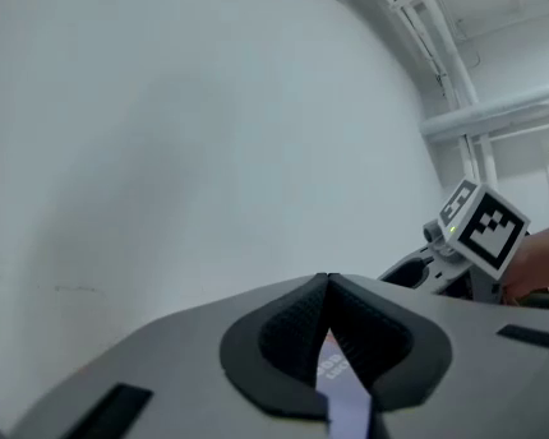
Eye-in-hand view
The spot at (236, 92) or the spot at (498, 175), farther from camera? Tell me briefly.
The spot at (498, 175) is further away.
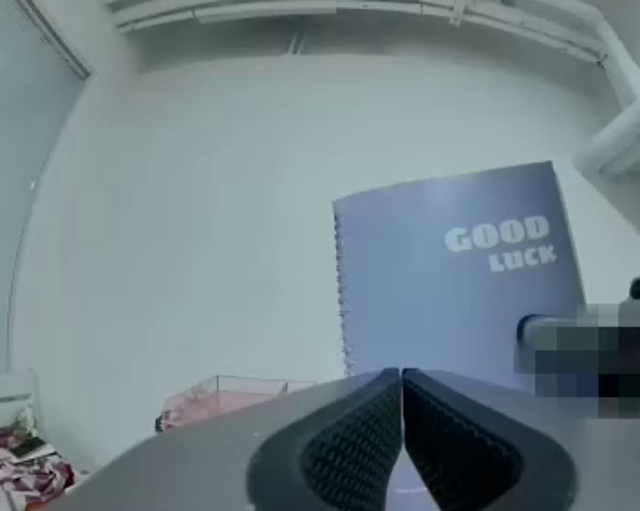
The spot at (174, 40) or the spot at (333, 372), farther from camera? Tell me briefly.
The spot at (174, 40) is further away.
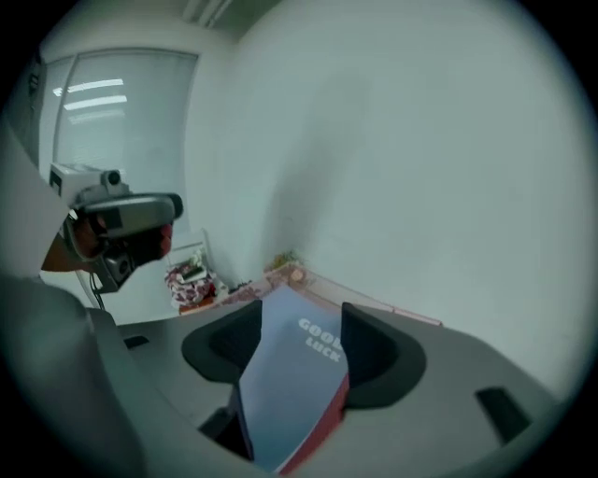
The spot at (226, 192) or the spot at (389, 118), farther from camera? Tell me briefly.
The spot at (226, 192) is further away.
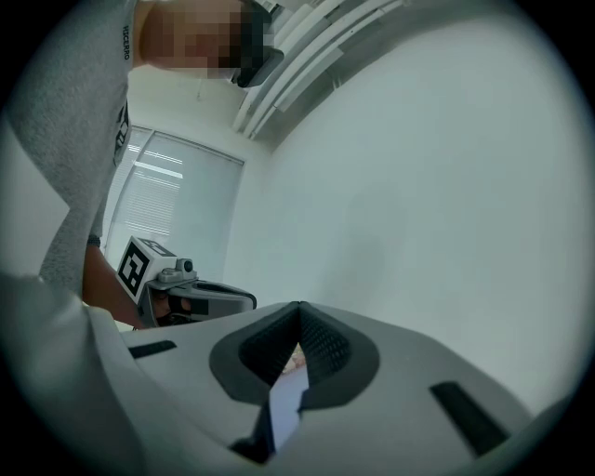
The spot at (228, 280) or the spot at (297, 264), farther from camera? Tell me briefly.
The spot at (228, 280) is further away.
